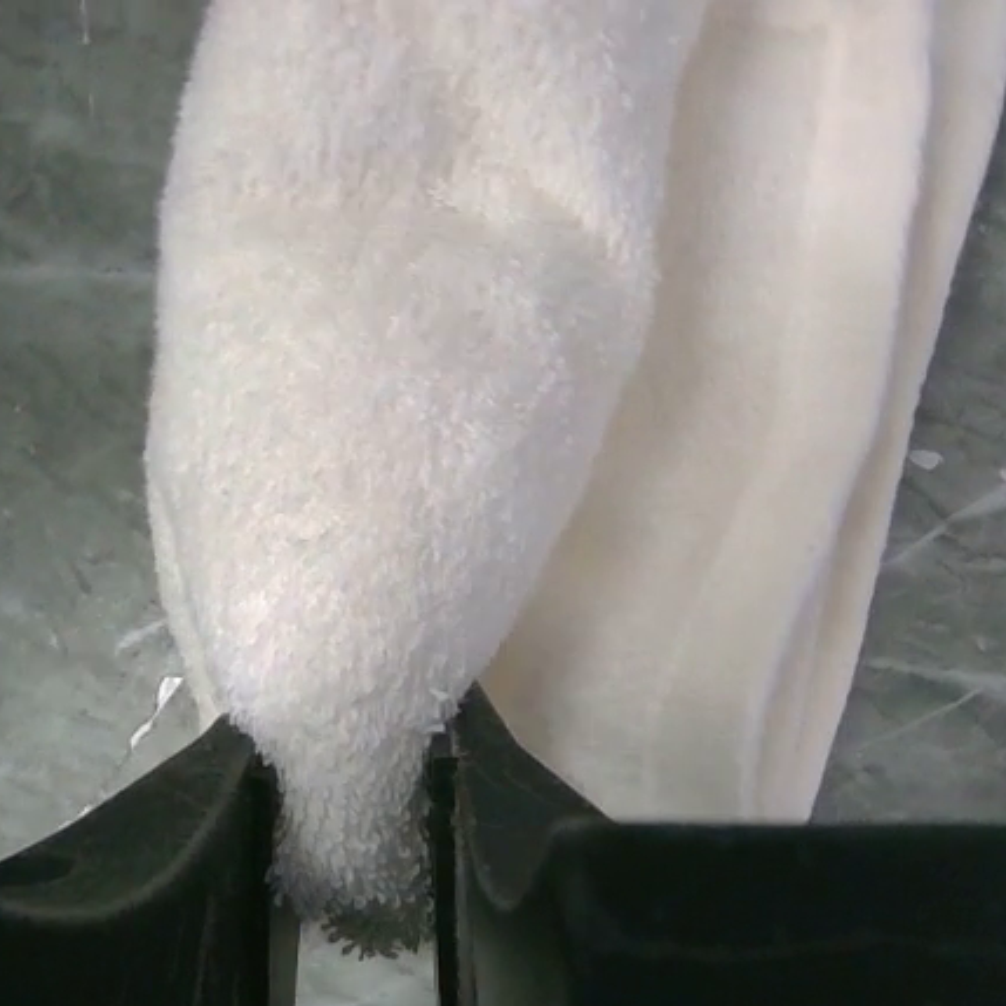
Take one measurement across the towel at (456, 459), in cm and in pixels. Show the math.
Physical size: about 11.8 cm
Endpoints: (146, 459), (901, 459)
Size in pixels = 901 - 146 = 755 px
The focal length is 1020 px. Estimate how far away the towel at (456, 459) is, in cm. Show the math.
Distance from the camera = focal length * physical size / size in pixels = 1020 * 11.8 / 755 = 15.9 cm
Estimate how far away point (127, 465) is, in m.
0.195
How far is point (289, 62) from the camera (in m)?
0.145
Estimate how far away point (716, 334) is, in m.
0.166
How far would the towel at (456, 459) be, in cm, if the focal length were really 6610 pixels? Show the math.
Distance from the camera = focal length * physical size / size in pixels = 6610 * 11.8 / 755 = 103.3 cm
